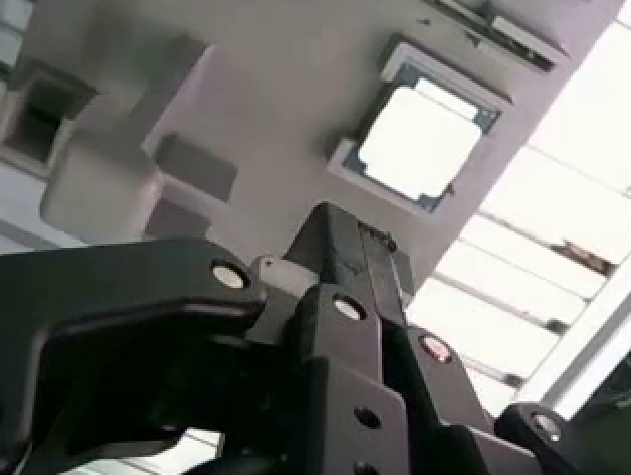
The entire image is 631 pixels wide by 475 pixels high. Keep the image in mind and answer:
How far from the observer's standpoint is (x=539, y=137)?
0.37m

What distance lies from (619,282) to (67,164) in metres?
0.29

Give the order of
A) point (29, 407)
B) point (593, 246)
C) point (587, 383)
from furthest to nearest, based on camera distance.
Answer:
point (587, 383), point (593, 246), point (29, 407)

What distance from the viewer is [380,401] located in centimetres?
9.9

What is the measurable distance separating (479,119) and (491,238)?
70mm

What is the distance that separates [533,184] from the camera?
37.8cm

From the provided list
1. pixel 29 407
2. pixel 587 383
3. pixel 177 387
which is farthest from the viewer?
pixel 587 383

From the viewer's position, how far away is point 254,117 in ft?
1.19

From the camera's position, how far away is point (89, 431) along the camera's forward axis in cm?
10.4

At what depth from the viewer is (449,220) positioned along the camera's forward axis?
381 millimetres

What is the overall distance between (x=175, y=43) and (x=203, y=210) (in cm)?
7.9

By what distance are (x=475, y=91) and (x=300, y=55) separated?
0.08 m

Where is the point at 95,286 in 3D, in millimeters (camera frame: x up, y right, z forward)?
(-6, -27, 98)

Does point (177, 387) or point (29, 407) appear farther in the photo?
point (177, 387)

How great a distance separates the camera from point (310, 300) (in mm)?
123

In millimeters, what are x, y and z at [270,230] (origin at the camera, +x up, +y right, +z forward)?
(3, -22, 387)

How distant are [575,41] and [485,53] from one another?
3.7 centimetres

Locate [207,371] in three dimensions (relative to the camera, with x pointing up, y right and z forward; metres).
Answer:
(-0.019, -0.015, 0.110)

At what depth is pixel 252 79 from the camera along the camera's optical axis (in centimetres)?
35.4

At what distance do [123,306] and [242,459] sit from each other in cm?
2.4

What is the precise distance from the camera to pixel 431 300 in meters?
0.41

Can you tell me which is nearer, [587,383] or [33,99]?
[33,99]

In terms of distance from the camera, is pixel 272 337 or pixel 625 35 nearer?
pixel 272 337
